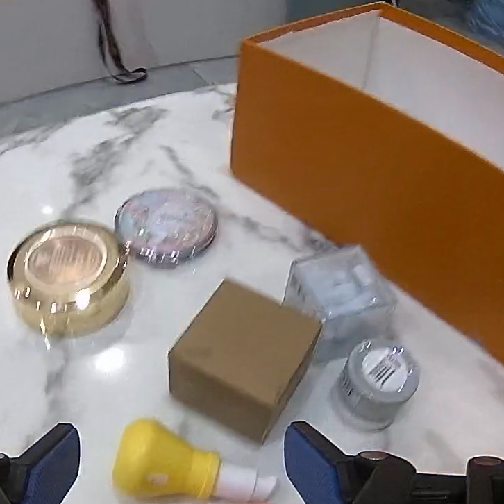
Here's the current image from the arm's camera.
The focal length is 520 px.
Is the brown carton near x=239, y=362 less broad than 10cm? yes
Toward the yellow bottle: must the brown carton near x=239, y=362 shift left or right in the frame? left
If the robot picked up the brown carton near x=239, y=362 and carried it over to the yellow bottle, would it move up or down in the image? down
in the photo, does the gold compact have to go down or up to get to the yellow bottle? down
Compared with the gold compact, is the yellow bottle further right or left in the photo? right
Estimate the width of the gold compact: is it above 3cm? yes
